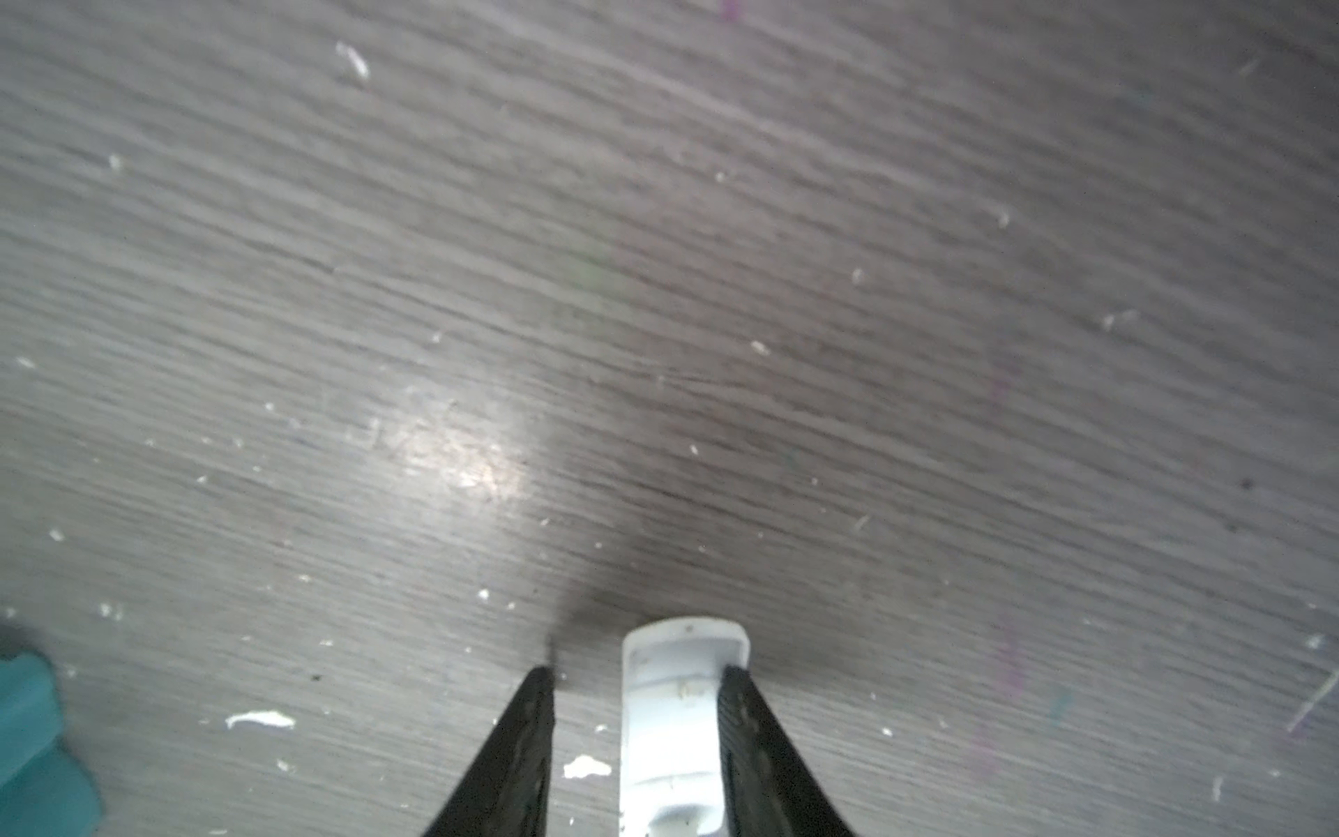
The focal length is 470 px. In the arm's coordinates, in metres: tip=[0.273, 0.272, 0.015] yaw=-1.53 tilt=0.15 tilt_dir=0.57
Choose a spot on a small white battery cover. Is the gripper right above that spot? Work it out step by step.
Small white battery cover: pixel (681, 717)
Going straight down, the gripper lands at: (633, 691)
Offset right in the picture ≈ 0.009 m
Offset up in the picture ≈ -0.003 m
Picture right, in the arm's axes = (cos(yaw), sin(yaw)) = (cos(-1.53), sin(-1.53)) = (0.041, -0.999)
Picture up, in the arm's axes = (-sin(yaw), cos(yaw)) = (0.999, 0.041)
Move = offset right × picture right + offset up × picture up = 0.009 × (0.041, -0.999) + (-0.003) × (0.999, 0.041) = (-0.003, -0.009) m
New position = tip + move = (0.273, 0.272) + (-0.003, -0.009) = (0.270, 0.263) m
Distance to move = √((-0.003)² + (-0.009)²) = 0.009 m
Lined up (within 0.02 m)? 0.009 < 0.02, so yes
